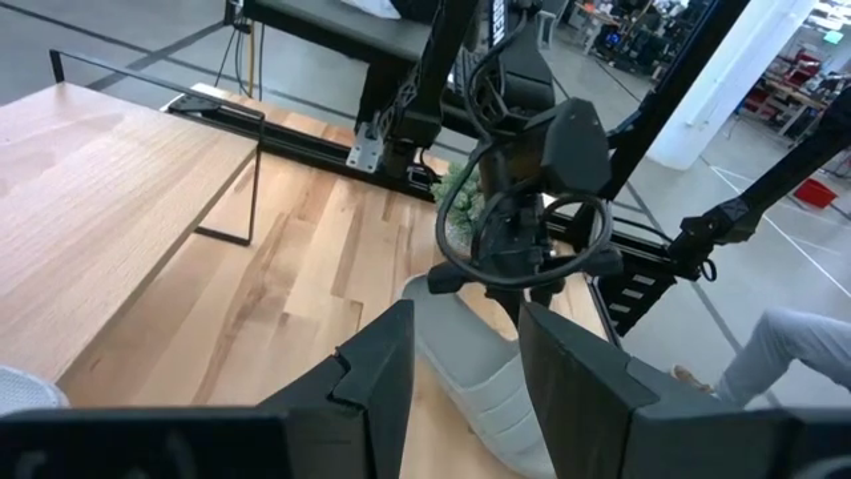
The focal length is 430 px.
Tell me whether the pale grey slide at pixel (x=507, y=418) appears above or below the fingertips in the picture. The pale grey slide at pixel (x=507, y=418) appears below the fingertips in the picture.
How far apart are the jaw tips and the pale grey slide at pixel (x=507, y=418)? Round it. About 0.32 m from the pale grey slide at pixel (x=507, y=418).
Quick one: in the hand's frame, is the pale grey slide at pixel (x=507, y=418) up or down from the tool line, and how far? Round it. In the end effector's frame, the vertical correction needed to align with the pale grey slide at pixel (x=507, y=418) is 0.23 m down.
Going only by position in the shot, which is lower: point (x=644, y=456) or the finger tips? In the shot, point (x=644, y=456) appears lower than the finger tips.
